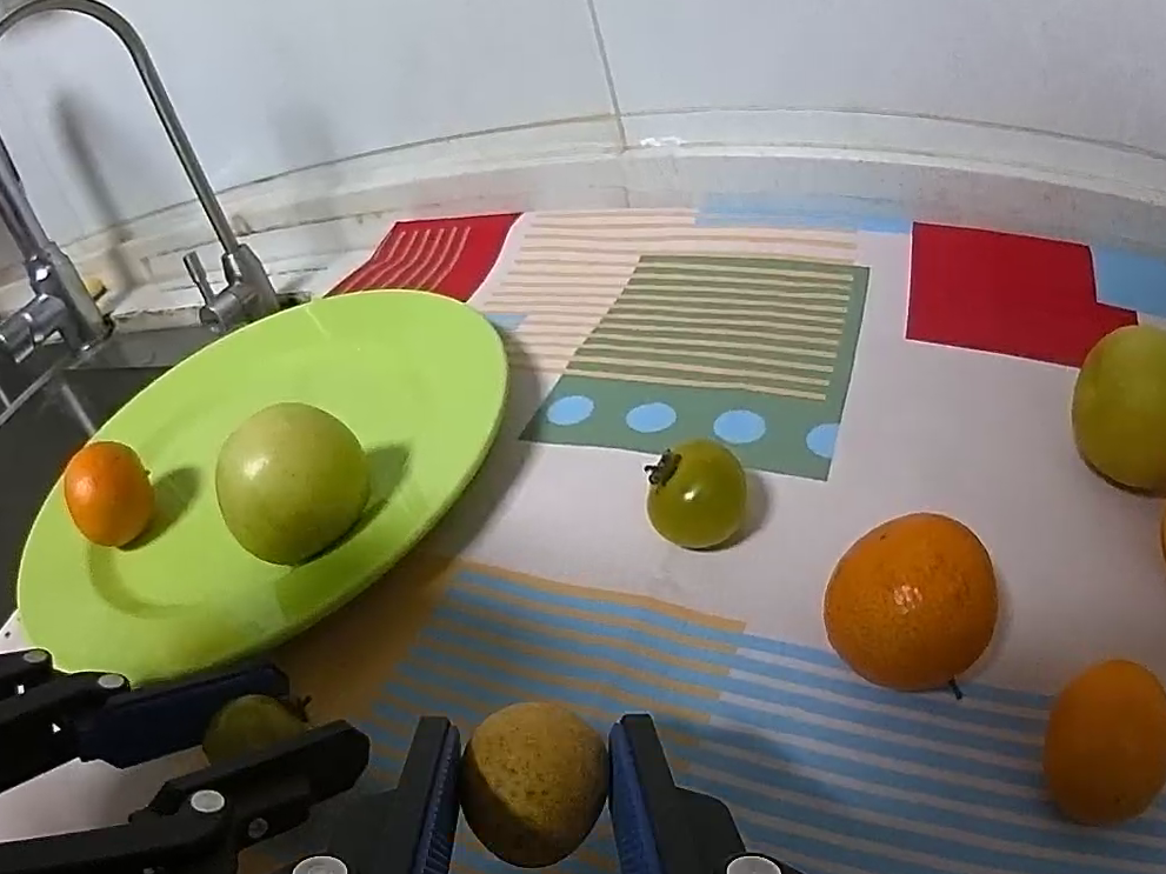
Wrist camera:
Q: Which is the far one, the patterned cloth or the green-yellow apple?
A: The patterned cloth.
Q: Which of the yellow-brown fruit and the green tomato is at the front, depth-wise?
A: The yellow-brown fruit.
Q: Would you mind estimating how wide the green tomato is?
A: Around 2.7 centimeters.
